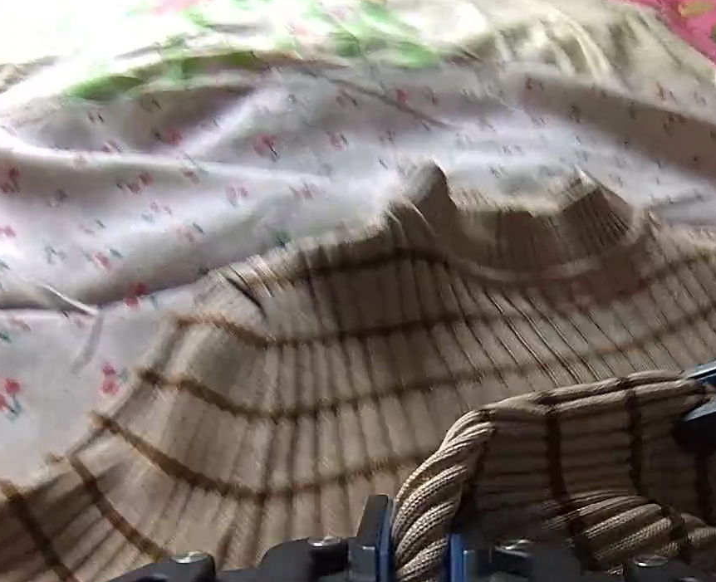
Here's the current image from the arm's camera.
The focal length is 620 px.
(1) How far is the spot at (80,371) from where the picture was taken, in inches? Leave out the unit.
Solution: 9.2
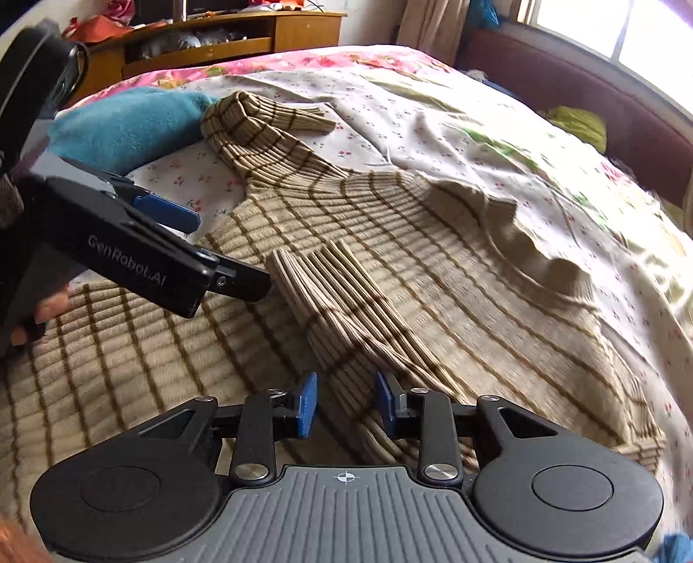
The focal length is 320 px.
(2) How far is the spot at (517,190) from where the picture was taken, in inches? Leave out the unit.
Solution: 14.8
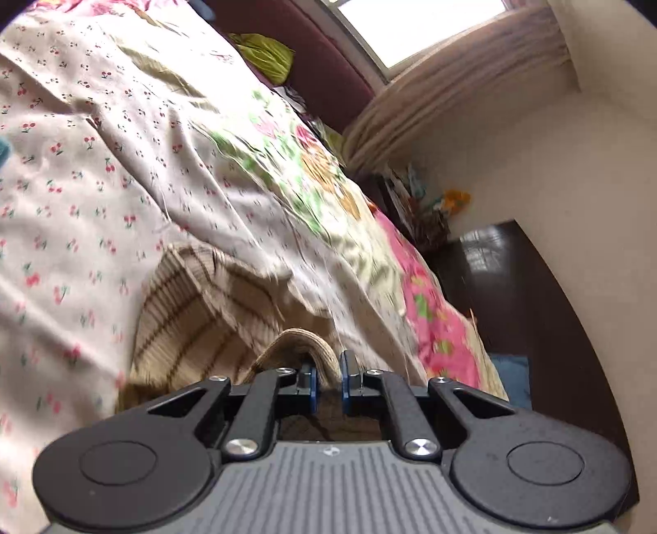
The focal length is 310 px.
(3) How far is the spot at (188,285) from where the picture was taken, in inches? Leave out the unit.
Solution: 9.8
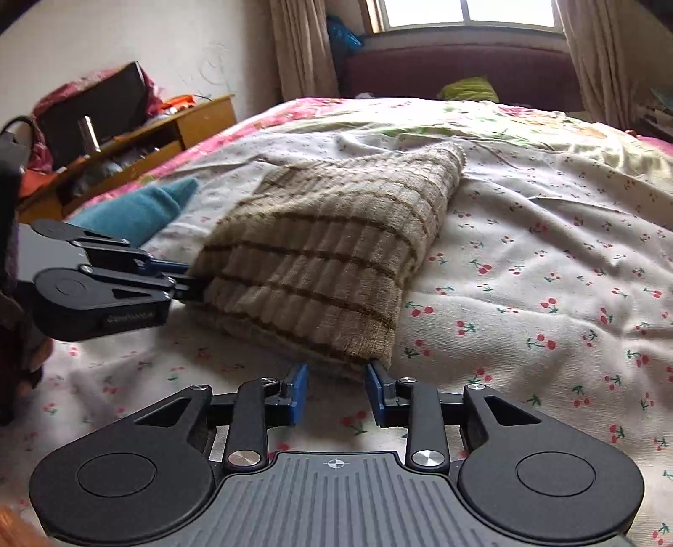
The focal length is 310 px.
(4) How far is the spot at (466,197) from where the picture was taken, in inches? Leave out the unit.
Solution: 11.8
